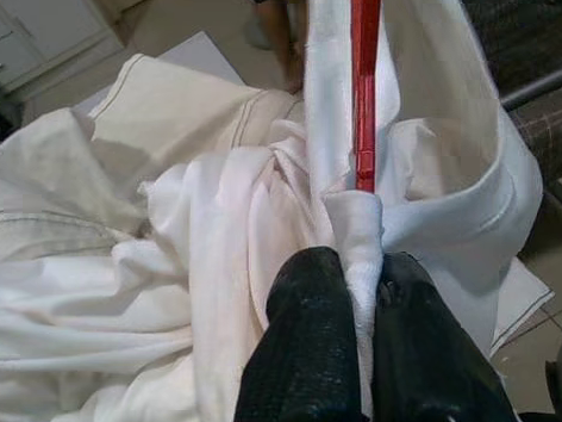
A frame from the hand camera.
[request] Check whether the spot at pixel (62, 222) lies at a greater depth than the spot at pixel (228, 116).
[reply] No
[request] Let me know the depth of the spot at pixel (47, 306). Tell me briefly.
[reply] Roughly 21.3 centimeters.
[request] Next: the spot at pixel (36, 384) or the spot at pixel (341, 227), which is closer to the camera? Tell me briefly.
[reply] Closer: the spot at pixel (341, 227)
[request] What depth does the camera see the spot at pixel (397, 345) at? Answer in a sentence.
[reply] The camera is 6.5 centimeters from the spot at pixel (397, 345).
[request] What depth would a depth sensor at the camera report for the spot at pixel (361, 366)? Answer in a sentence.
[reply] I'd say 7.3 centimeters.
